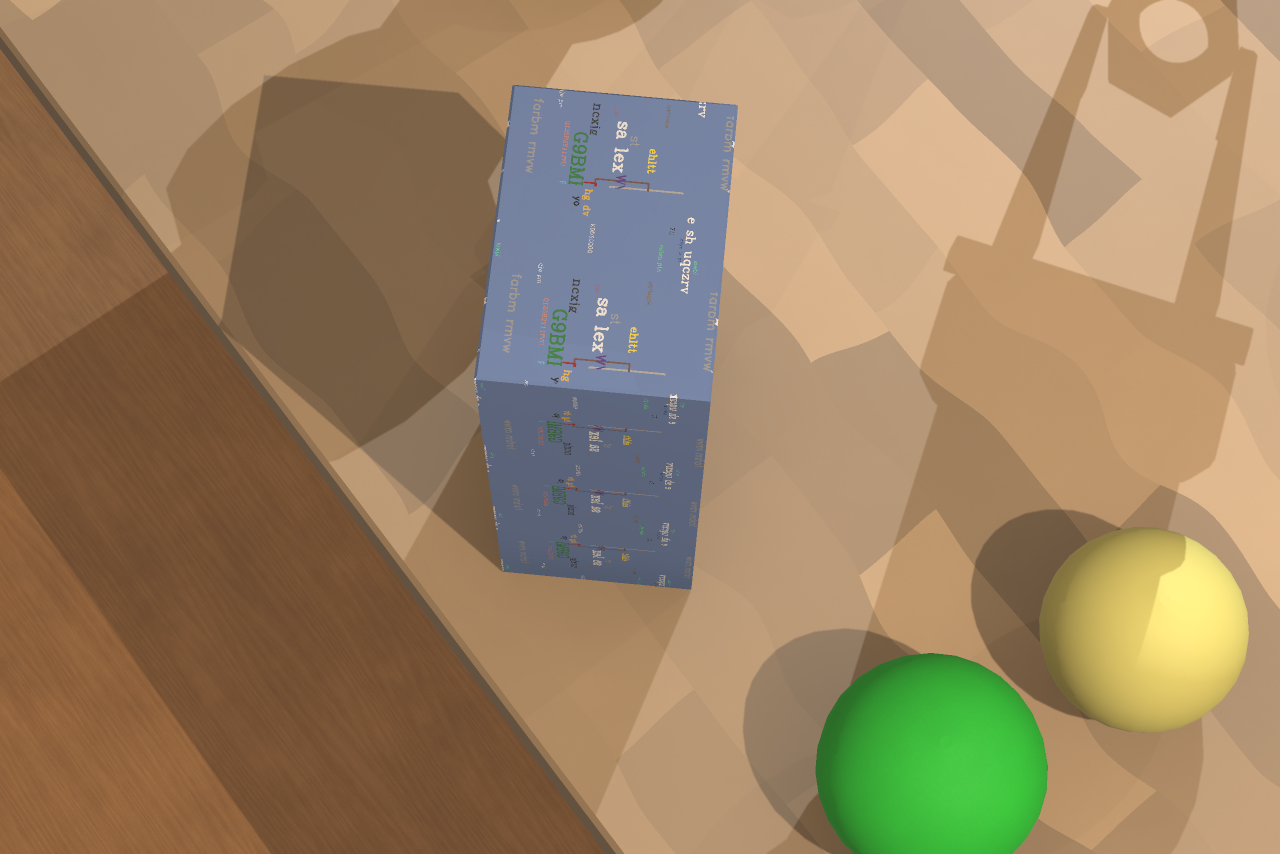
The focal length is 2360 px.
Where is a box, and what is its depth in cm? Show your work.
Position in the image: (603, 331)
Edge pixels: (481, 325), (715, 347)
Apparent size = sqrt((715 - 481)^2 + (347 - 325)^2) = 235 px
Real size ≈ 6.4 cm
Distance = focal length * real size / apparent size = 2360 * 6.4 / 235 = 64.3 cm
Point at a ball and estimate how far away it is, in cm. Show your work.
Position in the image: (1144, 630)
Edge pixels: (1040, 630), (1248, 630)
Apparent size = 1248 - 1040 = 208 px
Real size ≈ 6.5 cm
Distance = focal length * real size / apparent size = 2360 * 6.5 / 208 = 73.8 cm
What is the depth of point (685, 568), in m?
0.78
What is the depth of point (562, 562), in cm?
78.9
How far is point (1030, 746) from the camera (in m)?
0.72
